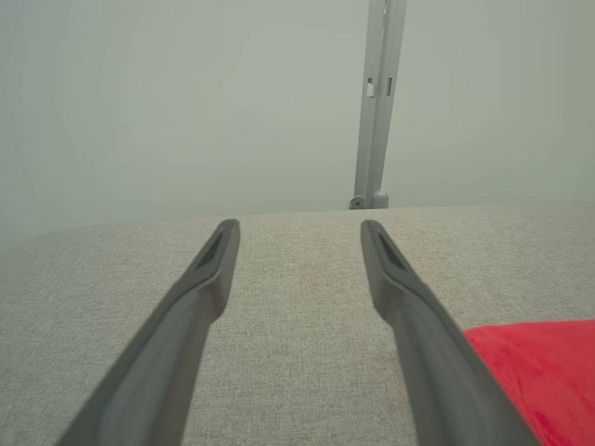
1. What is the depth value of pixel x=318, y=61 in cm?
Roughly 57.4 cm
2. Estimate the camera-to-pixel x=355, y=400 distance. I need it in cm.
Roughly 19.0 cm
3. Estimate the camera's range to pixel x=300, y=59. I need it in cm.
Roughly 56.9 cm
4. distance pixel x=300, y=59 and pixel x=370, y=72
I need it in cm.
Roughly 14.3 cm
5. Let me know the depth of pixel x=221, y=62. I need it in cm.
Roughly 56.0 cm
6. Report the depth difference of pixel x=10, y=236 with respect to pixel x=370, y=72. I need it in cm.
Roughly 11.1 cm
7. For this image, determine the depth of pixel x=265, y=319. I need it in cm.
Roughly 24.3 cm
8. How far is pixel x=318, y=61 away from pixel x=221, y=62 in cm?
Roughly 18.6 cm
